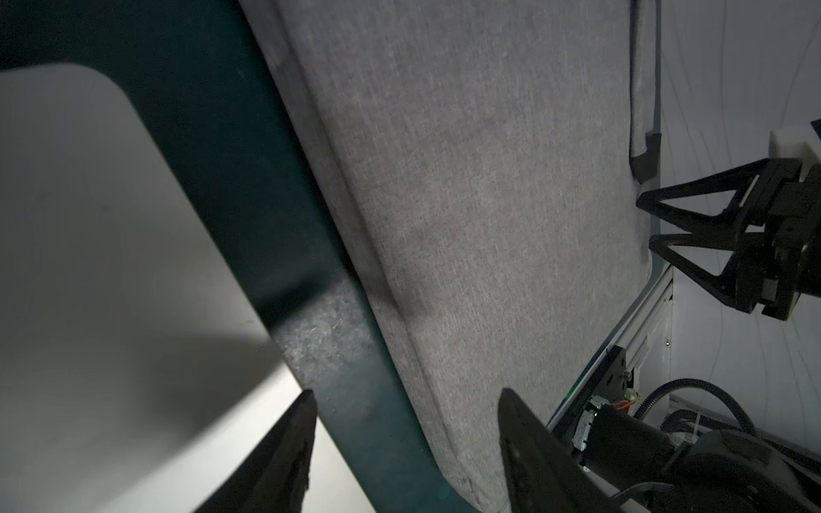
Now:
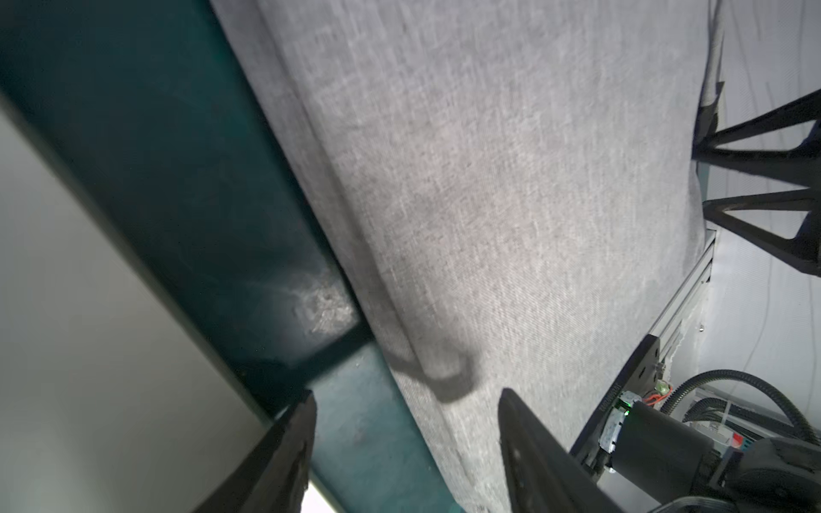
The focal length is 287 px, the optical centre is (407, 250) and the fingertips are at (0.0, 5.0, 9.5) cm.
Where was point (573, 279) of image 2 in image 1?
[529, 288]
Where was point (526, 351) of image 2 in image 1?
[494, 343]
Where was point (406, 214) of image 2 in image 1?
[405, 240]
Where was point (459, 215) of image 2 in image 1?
[441, 240]
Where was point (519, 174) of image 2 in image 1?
[482, 212]
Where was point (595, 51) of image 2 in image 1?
[534, 128]
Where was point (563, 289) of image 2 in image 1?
[521, 296]
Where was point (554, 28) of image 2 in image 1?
[503, 117]
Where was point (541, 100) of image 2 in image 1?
[495, 163]
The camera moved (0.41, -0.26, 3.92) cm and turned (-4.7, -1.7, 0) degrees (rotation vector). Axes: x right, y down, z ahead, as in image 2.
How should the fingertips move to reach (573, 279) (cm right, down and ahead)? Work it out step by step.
Same point in image 1: (529, 288)
Lens distortion: small
With the camera's turn undone = (529, 288) rotated by (4.7, 1.7, 0) degrees = (538, 265)
Disparity in x = 538 - 573 = -35 px
Pixels from centre = 538 - 407 = 131 px
Depth = (focal length · move right - pixels from centre · move ahead) / disparity = (287 · 0.41 - 131 · 3.92) / (-35) = (117.67 - 513.52) / (-35) = -395.85 / (-35) = 11.3 cm
Right of the camera = (x - centre x) · depth / focal length = (573 - 407) · 11.3 / 287 = 6.5 cm
Down from the camera = (y - centre y) · depth / focal length = (279 - 250) · 11.3 / 287 = 1.1 cm
From the fingertips = (right, down, depth) - fingertips = (6.5, 1.1, 11.3) - (0.0, 5.0, 9.5) = (6.5, -3.9, 1.8) cm
Between the fingers? no
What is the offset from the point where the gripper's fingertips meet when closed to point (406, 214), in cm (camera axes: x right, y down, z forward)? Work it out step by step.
Same point in image 1: (405, 240)
Lens distortion: small
With the camera's turn undone = (405, 240) rotated by (4.7, 1.7, 0) degrees = (414, 216)
Disparity in x = 414 - 406 = 8 px, too small to triangulate
Depth ≈ 7.5 cm
Right of the camera = (x - centre x) · depth / focal length = (406 - 407) · 7.5 / 287 = 0.0 cm
Down from the camera = (y - centre y) · depth / focal length = (214 - 250) · 7.5 / 287 = -0.9 cm
From the fingertips = (right, down, depth) - fingertips = (0.0, -0.9, 7.5) - (0.0, 5.0, 9.5) = (0.0, -5.9, -2.0) cm
Between the fingers? no
